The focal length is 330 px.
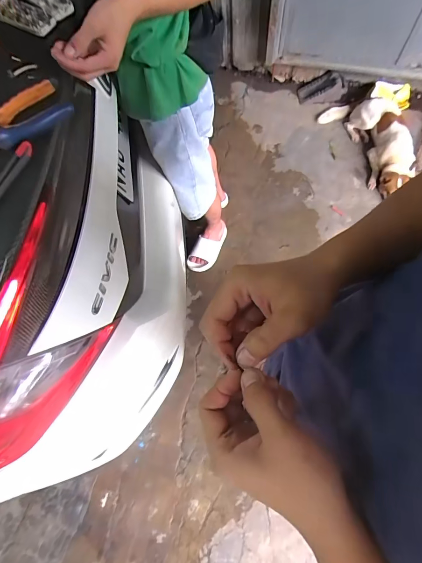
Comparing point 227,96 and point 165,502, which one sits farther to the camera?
point 227,96

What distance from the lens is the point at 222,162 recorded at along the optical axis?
1683 millimetres

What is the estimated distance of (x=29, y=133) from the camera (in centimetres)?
44.4

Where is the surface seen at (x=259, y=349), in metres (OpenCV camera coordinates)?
(0.039, 0.055, 0.260)

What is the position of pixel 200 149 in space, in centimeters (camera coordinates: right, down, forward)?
(-2.8, -38.1, 93.5)

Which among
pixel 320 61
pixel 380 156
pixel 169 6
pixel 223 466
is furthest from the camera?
pixel 320 61

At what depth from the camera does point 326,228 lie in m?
1.587

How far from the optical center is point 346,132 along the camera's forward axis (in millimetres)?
1762

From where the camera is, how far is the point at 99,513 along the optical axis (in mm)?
1204

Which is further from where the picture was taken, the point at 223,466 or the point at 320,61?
the point at 320,61

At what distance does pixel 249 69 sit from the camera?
2.080m

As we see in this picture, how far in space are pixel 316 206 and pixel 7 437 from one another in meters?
1.518

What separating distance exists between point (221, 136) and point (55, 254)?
55.00 inches

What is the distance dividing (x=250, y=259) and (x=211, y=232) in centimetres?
23.0

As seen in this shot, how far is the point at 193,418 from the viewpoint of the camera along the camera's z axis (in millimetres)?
1238

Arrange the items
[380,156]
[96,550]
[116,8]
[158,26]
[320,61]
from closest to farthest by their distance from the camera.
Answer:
1. [116,8]
2. [158,26]
3. [96,550]
4. [380,156]
5. [320,61]

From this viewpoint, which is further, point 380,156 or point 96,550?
point 380,156

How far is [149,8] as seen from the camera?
1.720 feet

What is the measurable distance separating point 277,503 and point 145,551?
48.98 inches

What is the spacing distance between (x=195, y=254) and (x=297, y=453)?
1.286 metres

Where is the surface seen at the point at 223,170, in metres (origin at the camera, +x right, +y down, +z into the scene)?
(0.066, -0.571, 1.670)

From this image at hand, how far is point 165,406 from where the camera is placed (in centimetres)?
128.9

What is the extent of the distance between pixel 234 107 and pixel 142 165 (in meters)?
1.232
